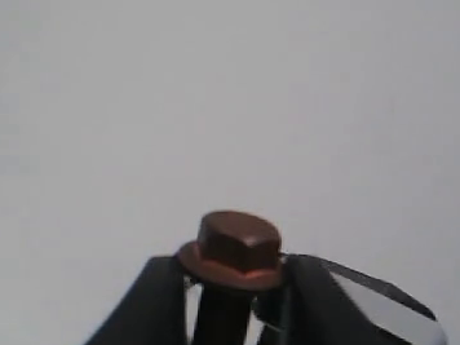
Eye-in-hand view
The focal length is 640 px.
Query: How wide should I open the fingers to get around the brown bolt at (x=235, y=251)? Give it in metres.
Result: 0.015 m, roughly.
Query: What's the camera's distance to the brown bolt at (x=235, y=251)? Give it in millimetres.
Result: 108 mm or so.
